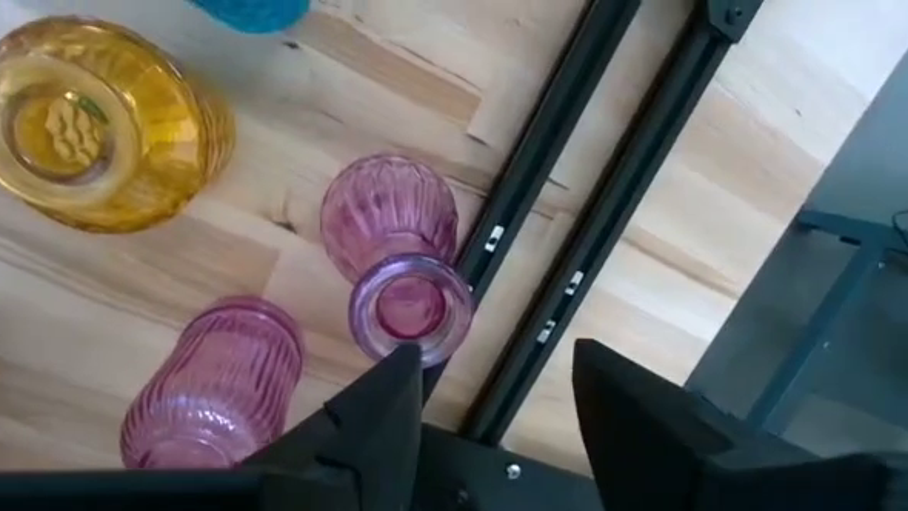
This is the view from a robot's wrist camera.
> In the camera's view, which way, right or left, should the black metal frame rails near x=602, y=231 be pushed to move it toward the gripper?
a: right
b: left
b
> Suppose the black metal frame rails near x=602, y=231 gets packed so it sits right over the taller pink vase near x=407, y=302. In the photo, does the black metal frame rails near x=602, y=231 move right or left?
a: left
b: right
a
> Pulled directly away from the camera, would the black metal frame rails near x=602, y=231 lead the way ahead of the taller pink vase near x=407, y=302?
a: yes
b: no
a
